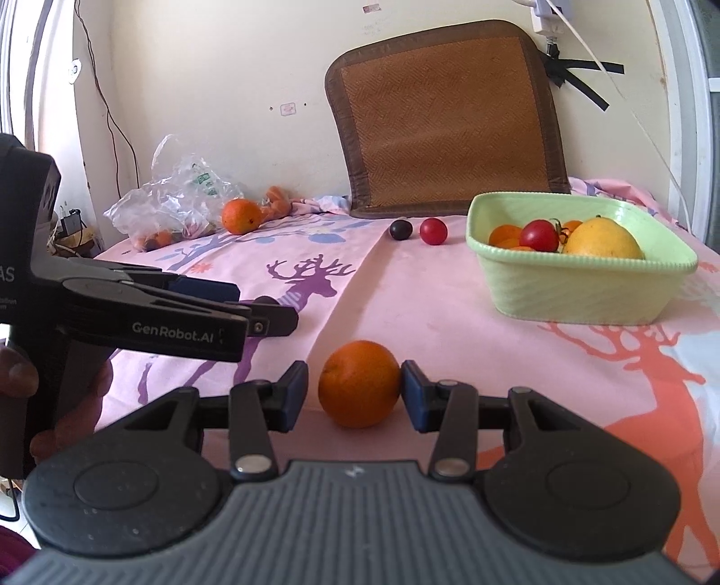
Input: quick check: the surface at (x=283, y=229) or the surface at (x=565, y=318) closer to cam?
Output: surface at (x=565, y=318)
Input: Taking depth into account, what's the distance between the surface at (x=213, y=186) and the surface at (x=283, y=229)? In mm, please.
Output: 208
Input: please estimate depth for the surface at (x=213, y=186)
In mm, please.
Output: 597
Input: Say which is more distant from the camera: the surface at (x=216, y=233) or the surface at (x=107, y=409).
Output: surface at (x=216, y=233)
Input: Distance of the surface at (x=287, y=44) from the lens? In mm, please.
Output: 523
